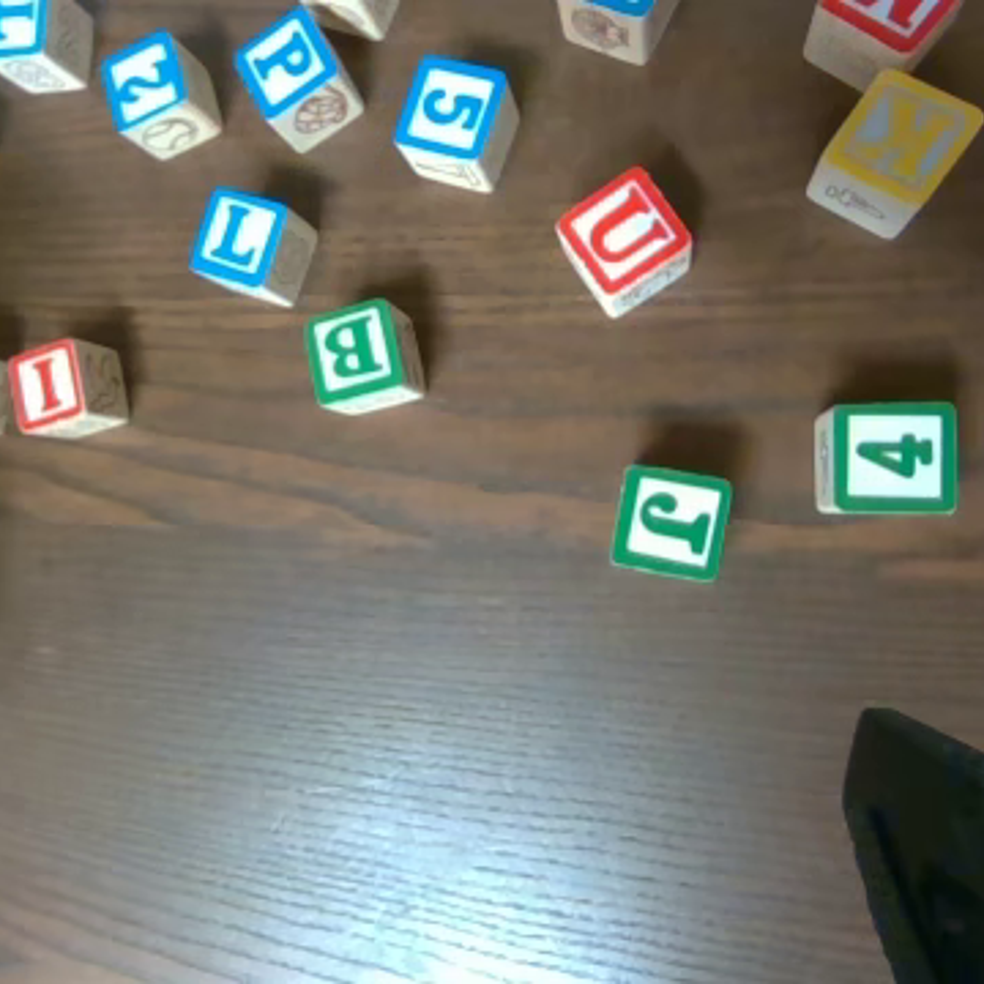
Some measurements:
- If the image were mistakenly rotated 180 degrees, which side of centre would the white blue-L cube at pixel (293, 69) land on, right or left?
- Right
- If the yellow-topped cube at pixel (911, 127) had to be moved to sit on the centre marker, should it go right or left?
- Left
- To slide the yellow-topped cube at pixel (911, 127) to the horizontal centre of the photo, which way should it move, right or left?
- Left
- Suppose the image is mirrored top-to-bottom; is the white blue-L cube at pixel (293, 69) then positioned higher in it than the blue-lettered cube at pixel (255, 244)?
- No
